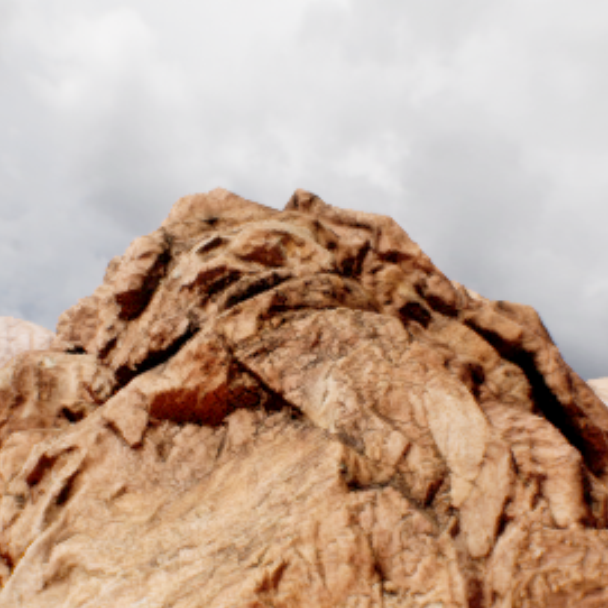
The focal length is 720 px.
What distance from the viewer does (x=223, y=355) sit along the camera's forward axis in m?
29.9

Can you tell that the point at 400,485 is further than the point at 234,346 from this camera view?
No

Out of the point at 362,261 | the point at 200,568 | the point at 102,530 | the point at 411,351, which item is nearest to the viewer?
the point at 200,568

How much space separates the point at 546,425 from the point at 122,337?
20.8 meters

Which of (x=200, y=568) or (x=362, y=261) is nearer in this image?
(x=200, y=568)

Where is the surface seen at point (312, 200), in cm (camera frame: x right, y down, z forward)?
(37, -546, 4047)

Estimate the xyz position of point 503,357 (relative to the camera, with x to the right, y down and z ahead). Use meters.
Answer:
(10.62, 3.16, 39.33)

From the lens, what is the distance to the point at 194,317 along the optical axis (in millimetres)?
31374

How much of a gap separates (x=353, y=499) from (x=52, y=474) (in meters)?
12.2

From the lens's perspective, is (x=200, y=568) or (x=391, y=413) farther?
(x=391, y=413)

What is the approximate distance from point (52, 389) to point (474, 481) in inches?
1021

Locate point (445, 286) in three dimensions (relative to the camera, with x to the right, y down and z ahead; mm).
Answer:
(7472, -701, 39357)

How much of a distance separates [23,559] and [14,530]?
13.2 feet

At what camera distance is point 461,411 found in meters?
31.5

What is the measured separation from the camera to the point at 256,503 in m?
26.4

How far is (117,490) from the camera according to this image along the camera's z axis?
2754 centimetres

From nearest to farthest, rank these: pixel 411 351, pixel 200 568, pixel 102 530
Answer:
pixel 200 568 < pixel 102 530 < pixel 411 351

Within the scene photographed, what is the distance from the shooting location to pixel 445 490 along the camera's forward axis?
1146 inches

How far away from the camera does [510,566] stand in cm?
2887

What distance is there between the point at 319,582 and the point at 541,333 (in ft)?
96.3

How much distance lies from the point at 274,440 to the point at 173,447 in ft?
13.7

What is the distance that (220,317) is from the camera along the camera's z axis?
30.4 m

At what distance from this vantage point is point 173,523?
86.0 ft
